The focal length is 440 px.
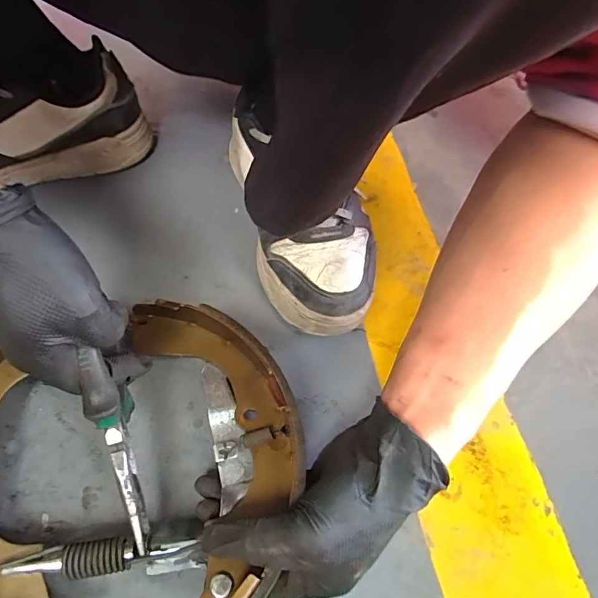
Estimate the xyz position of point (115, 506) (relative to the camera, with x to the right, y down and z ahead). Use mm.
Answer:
(-136, 153, 296)

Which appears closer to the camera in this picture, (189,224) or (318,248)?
(318,248)

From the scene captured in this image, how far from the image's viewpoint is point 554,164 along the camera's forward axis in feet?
0.940

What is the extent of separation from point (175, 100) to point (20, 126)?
205 mm

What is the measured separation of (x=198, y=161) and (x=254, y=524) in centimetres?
40.6

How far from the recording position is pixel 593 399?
16.38 inches

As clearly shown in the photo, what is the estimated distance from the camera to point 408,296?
1.463 ft

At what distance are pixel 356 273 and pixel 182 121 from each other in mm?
307

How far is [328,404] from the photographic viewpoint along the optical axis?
0.373 meters

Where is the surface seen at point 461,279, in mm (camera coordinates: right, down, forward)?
(98, -9, 294)

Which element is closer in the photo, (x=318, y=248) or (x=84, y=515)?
(x=84, y=515)

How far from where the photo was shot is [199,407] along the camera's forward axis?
34.9 centimetres

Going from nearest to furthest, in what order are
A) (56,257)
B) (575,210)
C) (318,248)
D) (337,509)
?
(56,257), (337,509), (575,210), (318,248)

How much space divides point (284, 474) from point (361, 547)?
0.071 m

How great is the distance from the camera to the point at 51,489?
29.7 centimetres

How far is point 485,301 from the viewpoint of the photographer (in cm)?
28.3

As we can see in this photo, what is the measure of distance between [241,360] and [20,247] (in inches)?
7.13

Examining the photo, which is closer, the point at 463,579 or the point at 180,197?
the point at 463,579

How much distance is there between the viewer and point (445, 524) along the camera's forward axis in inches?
13.14

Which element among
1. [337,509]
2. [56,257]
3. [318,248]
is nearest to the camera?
[56,257]

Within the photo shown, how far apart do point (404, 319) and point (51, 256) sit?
311mm

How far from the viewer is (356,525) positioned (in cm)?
23.3

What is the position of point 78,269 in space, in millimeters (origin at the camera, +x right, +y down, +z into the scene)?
(-112, -15, 214)
